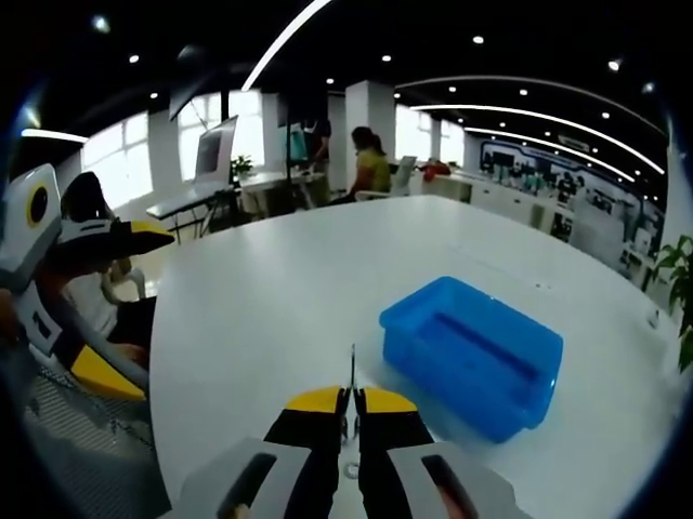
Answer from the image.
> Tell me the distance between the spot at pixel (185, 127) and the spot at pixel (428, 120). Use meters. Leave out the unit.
5.37
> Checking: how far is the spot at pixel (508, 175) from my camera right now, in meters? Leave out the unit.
3.89
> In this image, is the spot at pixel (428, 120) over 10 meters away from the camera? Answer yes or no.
no
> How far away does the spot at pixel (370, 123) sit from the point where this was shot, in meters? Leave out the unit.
3.42
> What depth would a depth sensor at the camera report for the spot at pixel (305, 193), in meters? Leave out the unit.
2.19
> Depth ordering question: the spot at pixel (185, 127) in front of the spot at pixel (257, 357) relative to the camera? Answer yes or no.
no
